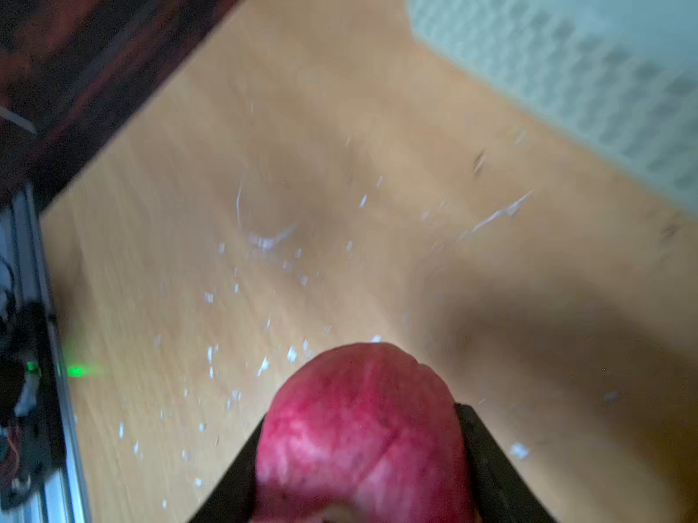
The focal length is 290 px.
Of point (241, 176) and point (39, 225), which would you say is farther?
point (39, 225)

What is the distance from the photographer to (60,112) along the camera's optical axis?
1.464ft

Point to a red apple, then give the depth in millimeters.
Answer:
(360,430), 64 millimeters

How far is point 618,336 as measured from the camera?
0.530 feet

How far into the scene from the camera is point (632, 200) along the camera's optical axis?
176mm

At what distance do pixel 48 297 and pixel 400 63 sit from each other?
1.571 ft

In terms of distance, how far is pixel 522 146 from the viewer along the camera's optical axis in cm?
20.9

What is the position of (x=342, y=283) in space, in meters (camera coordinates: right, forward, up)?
(-0.004, 0.234, -0.016)

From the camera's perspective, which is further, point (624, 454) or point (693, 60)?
point (624, 454)

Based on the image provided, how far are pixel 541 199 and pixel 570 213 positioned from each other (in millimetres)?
19

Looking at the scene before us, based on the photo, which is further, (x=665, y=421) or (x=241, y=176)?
(x=241, y=176)

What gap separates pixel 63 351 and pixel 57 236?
0.526ft

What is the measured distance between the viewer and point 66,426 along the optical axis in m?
0.30

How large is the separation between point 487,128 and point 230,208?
0.25 meters

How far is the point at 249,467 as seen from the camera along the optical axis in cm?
6.8

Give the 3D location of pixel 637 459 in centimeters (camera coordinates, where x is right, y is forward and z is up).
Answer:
(14.9, 14.6, -9.5)

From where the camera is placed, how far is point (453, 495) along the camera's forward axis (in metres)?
0.06

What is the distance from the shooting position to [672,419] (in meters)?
0.14
